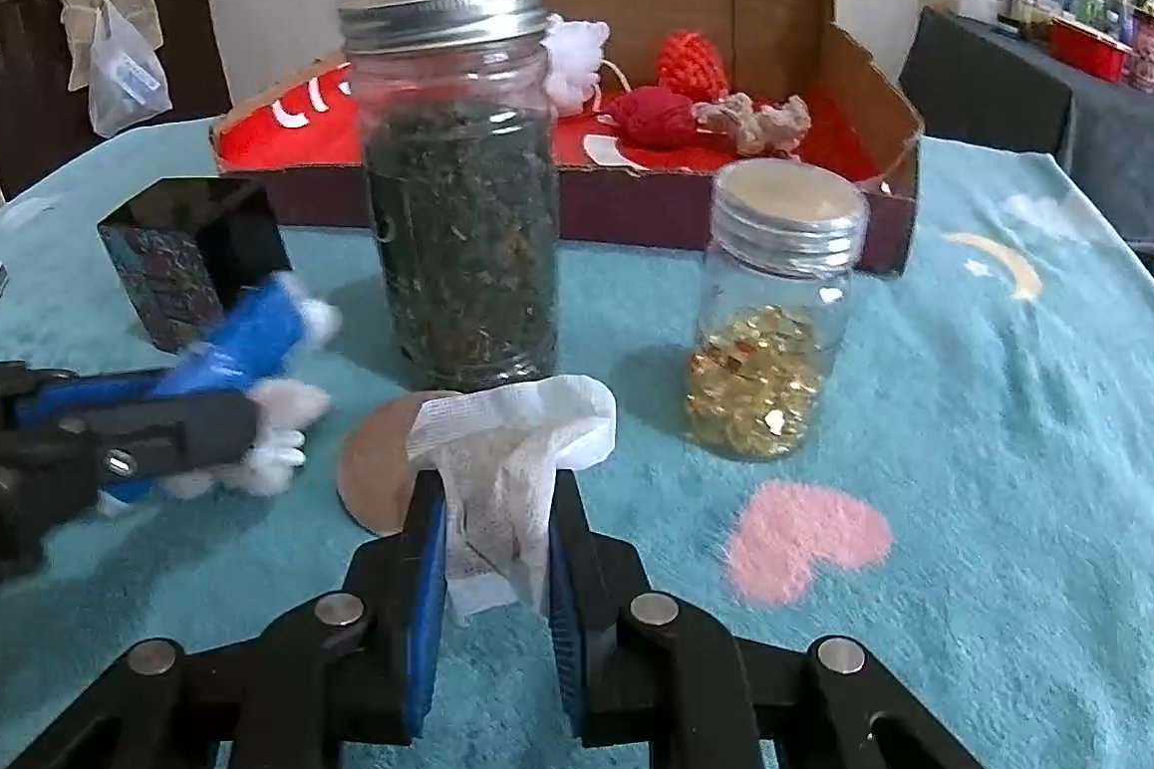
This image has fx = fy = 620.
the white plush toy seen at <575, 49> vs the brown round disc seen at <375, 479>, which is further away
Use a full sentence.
Of the white plush toy seen at <575, 49> and the brown round disc seen at <375, 479>, the one with the larger depth is the white plush toy.
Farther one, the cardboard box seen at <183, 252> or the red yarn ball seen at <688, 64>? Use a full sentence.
Of the two, the cardboard box seen at <183, 252> and the red yarn ball seen at <688, 64>, the farther is the red yarn ball.
